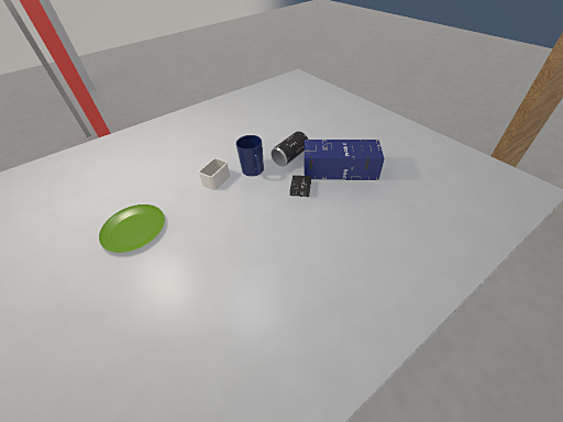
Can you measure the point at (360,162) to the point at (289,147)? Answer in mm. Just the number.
216
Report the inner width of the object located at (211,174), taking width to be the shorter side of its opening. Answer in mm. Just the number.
46
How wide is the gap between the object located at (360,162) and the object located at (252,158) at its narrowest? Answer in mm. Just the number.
124
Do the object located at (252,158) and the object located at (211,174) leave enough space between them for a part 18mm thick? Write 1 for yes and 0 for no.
1
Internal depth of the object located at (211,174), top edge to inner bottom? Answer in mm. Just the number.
46
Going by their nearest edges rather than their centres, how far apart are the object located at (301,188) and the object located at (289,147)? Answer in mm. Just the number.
56
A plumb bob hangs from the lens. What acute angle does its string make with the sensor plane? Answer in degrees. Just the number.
47
